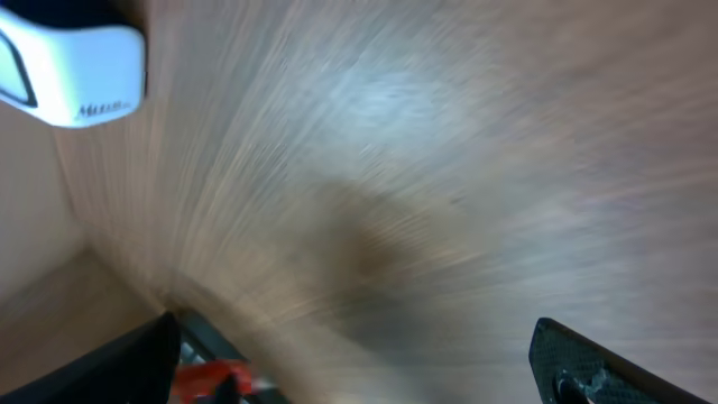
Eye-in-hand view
The scanner @ (67, 72): does the gripper go up or down in its camera picture to point straight at it?
up
What is the distance between the camera and the scanner @ (67, 72)? Measure in centimetres. A rough figure will do. Digits only.
21
Which side of the fingers is the scanner @ (67, 72) on, and how far over? Measure in centimetres. A rough figure will do.
17 to the left
